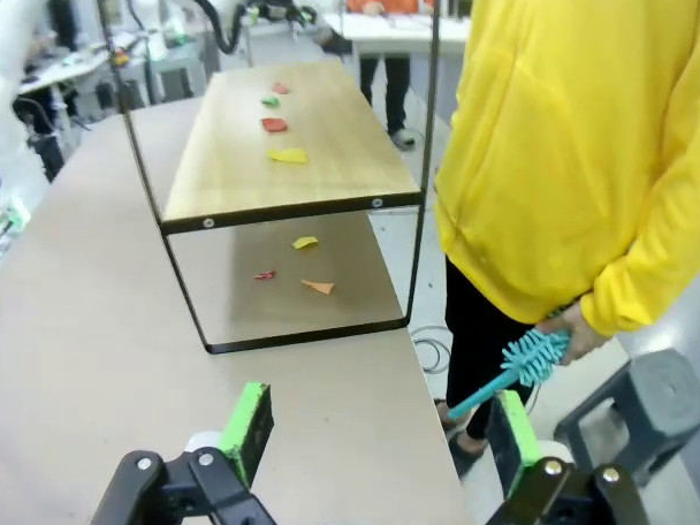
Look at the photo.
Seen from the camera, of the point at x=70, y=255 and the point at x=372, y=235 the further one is the point at x=70, y=255.
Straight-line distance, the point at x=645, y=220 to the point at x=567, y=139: 0.116 meters.
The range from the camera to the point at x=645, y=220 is 0.353 meters.
